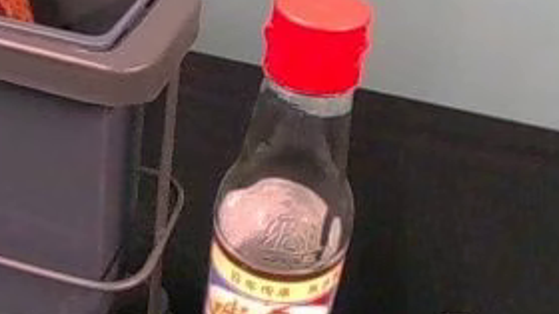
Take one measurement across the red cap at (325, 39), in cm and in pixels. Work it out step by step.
Physical size ≈ 2.9 cm
Opposite edges: (266, 34), (367, 43)
Size in pixels = √((367 − 266)² + (43 − 34)²) = 101 px
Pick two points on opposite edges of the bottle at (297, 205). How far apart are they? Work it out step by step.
Physical size ≈ 4.4 cm
Opposite edges: (218, 196), (352, 212)
Size in pixels = √((352 − 218)² + (212 − 196)²) = 135 px
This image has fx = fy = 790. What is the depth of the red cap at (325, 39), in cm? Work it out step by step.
Depth = focal length × physical size / size in pixels = 790 × 2.9 / 101 = 22.7 cm
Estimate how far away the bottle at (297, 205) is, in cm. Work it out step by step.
Depth = focal length × physical size / size in pixels = 790 × 4.4 / 135 = 25.7 cm
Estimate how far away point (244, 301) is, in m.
0.26
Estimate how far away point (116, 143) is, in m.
0.23
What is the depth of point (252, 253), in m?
0.25
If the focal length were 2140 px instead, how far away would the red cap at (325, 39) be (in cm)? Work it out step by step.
Depth = focal length × physical size / size in pixels = 2140 × 2.9 / 101 = 61.4 cm
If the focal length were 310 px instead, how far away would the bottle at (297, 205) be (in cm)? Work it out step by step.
Depth = focal length × physical size / size in pixels = 310 × 4.4 / 135 = 10.1 cm
